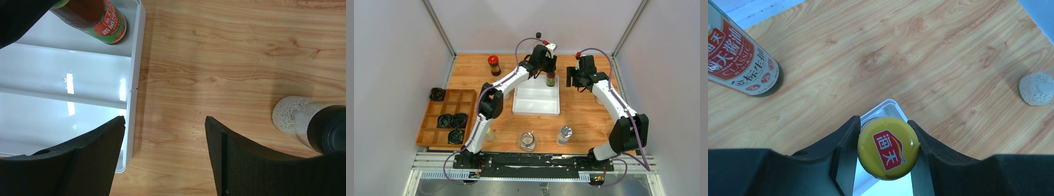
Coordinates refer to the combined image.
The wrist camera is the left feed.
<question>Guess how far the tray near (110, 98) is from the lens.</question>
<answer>12.1 inches</answer>
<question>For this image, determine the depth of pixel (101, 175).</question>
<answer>4.0 inches</answer>
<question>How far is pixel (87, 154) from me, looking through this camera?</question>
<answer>3.3 inches</answer>
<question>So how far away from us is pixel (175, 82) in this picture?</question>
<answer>11.7 inches</answer>
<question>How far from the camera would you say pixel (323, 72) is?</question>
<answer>11.1 inches</answer>
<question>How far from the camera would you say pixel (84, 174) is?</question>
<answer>3.2 inches</answer>
